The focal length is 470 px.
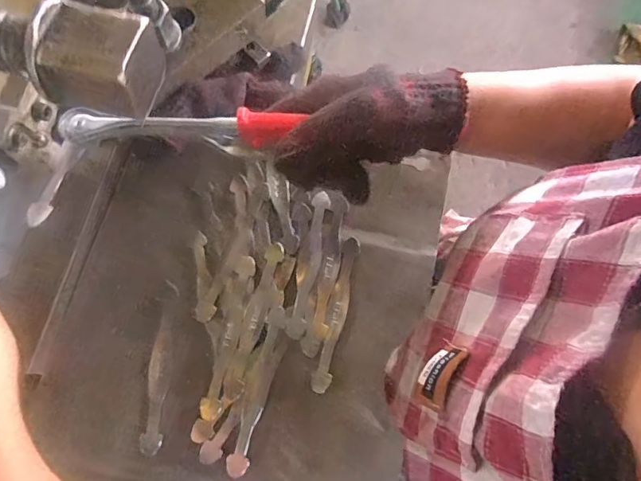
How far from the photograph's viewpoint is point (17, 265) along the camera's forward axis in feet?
1.359

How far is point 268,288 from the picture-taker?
44.4 cm

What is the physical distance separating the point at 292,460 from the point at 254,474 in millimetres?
35

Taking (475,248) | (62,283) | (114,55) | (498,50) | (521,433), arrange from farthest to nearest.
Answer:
(498,50) > (62,283) > (475,248) > (521,433) > (114,55)

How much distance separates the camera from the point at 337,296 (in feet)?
1.454

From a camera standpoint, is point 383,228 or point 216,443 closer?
point 216,443

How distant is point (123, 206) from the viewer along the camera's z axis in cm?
45.6

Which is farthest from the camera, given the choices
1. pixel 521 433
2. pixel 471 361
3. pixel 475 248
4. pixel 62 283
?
pixel 62 283

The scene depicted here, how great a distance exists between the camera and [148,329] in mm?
433

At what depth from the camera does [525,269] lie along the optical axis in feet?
0.882

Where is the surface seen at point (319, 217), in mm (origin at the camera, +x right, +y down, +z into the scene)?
(-1, -23, 469)

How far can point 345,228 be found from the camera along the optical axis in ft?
1.529

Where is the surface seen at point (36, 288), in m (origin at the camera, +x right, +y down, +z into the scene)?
(-0.258, 0.044, 0.421)

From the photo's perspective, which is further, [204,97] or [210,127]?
[204,97]

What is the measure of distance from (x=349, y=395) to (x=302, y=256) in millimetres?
137

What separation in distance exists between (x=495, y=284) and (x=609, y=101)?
0.201m

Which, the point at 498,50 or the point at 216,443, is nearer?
the point at 216,443

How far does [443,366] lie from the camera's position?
0.910ft

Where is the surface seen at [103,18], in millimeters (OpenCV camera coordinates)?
(-77, -79, 165)

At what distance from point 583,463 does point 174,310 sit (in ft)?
1.129

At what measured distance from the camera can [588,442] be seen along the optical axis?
20.6cm

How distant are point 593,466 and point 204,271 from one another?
1.123 feet

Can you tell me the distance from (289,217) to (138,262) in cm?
15.1
